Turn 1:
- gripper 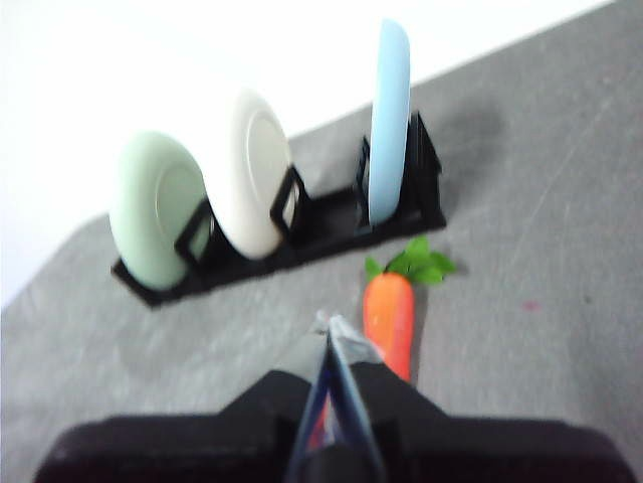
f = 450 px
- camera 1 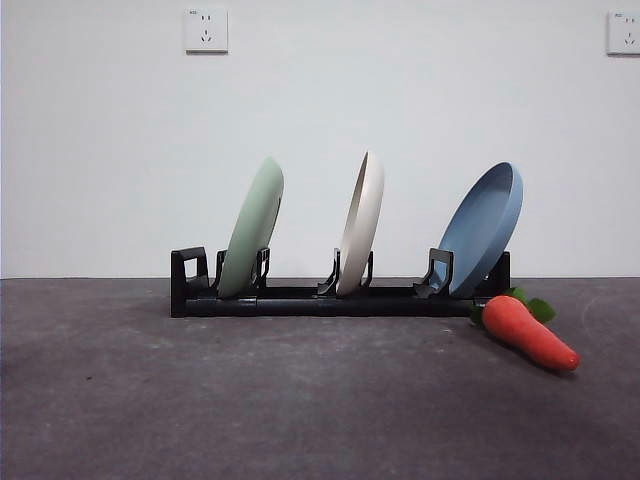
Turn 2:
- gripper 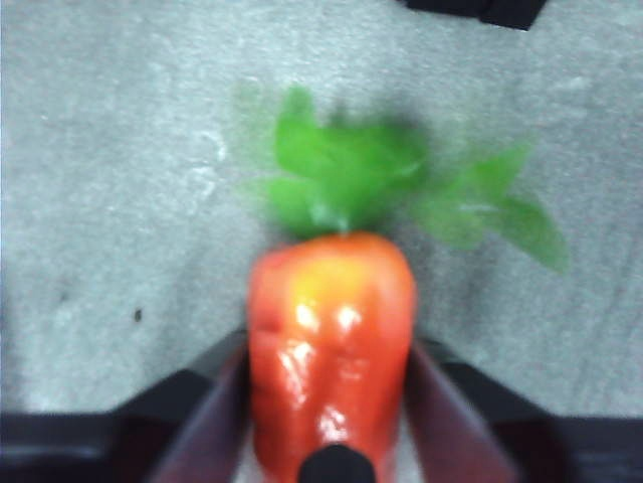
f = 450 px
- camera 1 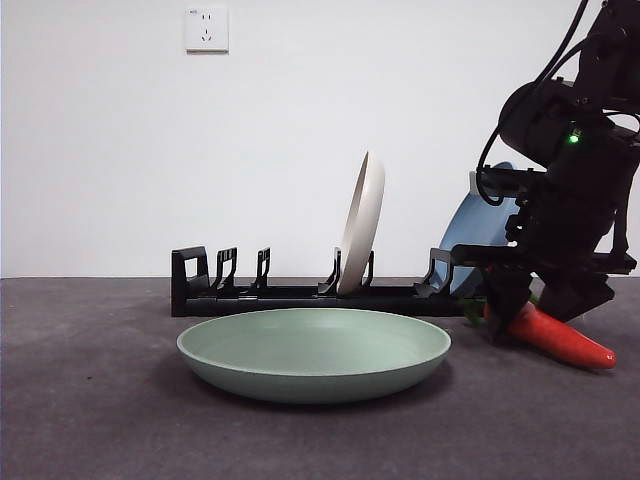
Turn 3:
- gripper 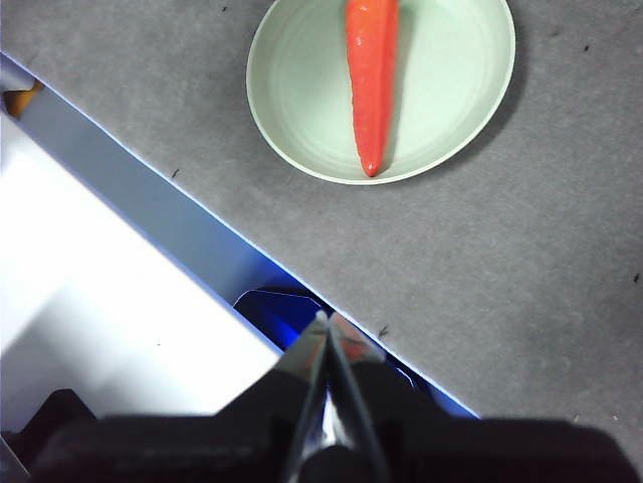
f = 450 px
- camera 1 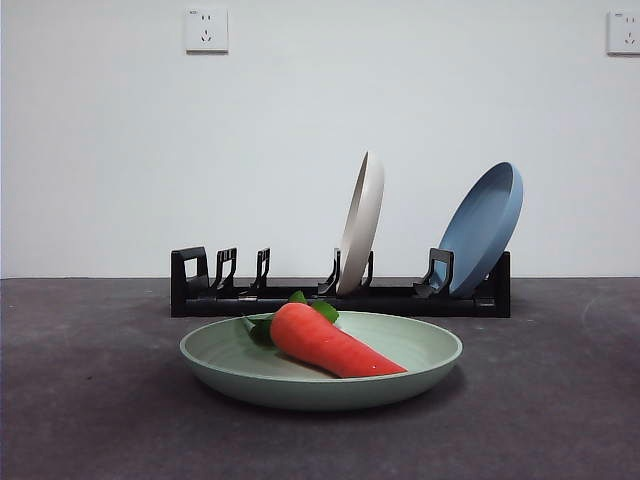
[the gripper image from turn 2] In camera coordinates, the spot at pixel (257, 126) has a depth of 0.148 metres.
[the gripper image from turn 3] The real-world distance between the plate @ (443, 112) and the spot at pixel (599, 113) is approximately 0.104 metres.
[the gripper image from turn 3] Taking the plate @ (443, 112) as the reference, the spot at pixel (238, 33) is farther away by 0.065 metres.
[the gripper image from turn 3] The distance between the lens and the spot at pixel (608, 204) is 0.296 metres.
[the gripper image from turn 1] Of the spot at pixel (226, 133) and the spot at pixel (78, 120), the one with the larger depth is the spot at pixel (78, 120).
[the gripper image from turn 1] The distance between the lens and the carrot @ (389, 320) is 0.348 metres.
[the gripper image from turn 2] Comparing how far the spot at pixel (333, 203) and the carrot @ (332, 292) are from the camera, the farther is the spot at pixel (333, 203).
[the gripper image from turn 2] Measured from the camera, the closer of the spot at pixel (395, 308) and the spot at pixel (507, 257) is the spot at pixel (395, 308).
